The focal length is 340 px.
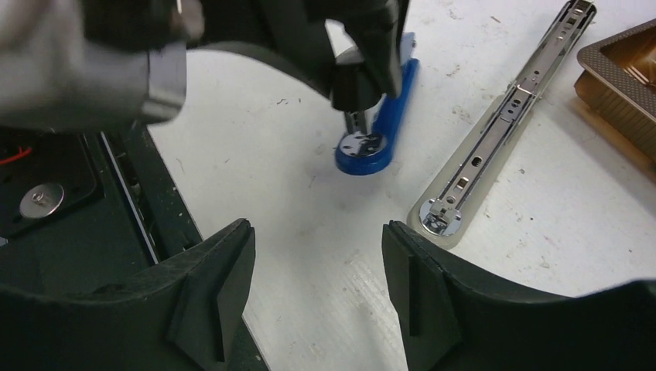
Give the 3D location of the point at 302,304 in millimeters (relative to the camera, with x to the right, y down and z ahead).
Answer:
(-15, 74, 208)

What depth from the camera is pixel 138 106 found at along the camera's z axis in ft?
0.22

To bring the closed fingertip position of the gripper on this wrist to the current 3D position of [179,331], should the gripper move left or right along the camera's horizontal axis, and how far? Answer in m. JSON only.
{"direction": "left", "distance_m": 0.028}

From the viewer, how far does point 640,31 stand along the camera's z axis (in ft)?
0.83

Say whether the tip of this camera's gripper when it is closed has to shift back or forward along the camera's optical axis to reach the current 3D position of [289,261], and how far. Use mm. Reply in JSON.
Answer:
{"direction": "forward", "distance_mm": 73}

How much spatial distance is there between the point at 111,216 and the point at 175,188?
0.156 ft

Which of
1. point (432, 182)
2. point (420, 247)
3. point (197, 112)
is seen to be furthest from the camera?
point (197, 112)

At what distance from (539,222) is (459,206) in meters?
0.07

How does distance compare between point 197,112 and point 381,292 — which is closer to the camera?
point 381,292

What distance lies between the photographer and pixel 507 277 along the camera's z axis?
212 millimetres

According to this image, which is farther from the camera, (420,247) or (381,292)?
(381,292)

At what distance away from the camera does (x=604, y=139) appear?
263 millimetres

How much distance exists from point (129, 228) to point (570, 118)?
35.6 centimetres

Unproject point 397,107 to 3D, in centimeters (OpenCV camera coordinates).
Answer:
(5.2, -5.7, 24.4)

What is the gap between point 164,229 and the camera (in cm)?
24.4

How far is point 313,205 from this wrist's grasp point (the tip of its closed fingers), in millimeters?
93

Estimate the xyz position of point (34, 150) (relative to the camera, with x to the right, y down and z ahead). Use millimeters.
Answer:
(-236, -28, 269)

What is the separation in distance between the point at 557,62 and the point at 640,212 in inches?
5.11

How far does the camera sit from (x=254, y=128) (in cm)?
28.0

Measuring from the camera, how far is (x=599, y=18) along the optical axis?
13.27 inches

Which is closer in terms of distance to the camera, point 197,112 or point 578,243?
point 578,243

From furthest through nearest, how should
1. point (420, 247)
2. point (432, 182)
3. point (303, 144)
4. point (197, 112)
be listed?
point (197, 112) → point (303, 144) → point (432, 182) → point (420, 247)

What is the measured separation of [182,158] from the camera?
26.7 centimetres

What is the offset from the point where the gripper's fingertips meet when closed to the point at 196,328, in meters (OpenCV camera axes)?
(-0.028, 0.017, -0.068)

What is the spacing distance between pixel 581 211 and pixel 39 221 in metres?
0.39

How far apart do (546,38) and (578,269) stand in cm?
19.7

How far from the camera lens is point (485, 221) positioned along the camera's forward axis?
0.760 feet
